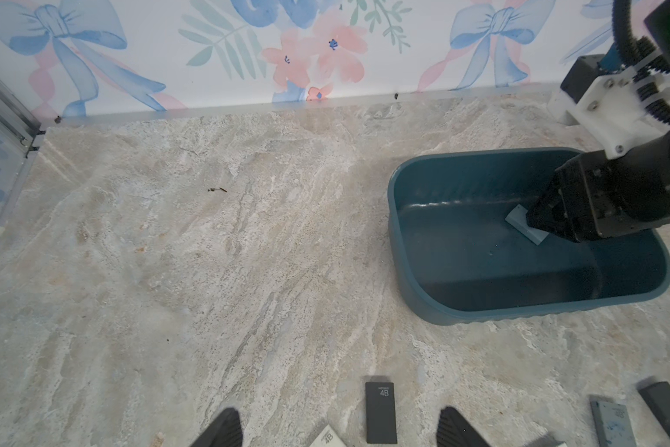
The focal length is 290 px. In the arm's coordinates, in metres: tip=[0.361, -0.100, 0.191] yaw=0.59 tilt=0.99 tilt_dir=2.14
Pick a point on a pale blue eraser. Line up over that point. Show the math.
Pale blue eraser: at (517, 218)
Going straight down, the gripper lands at: (336, 426)
Error right in the picture ~ 0.208 m
Error up in the picture ~ 0.195 m
Picture right, in the arm's axes = (cos(yaw), sin(yaw)) = (cos(0.59), sin(0.59)) = (0.831, 0.556)
Picture up, in the arm's axes = (-sin(yaw), cos(yaw)) = (-0.556, 0.831)
Move = error right * picture right + error up * picture up = 0.208 * (0.831, 0.556) + 0.195 * (-0.556, 0.831) = (0.064, 0.278) m
Goal = tip + move = (0.361, -0.100) + (0.064, 0.278) = (0.425, 0.178) m
Distance to move = sqrt(0.064**2 + 0.278**2) = 0.285 m
Lined up before moving (within 0.02 m)? 0.285 >= 0.02, so no
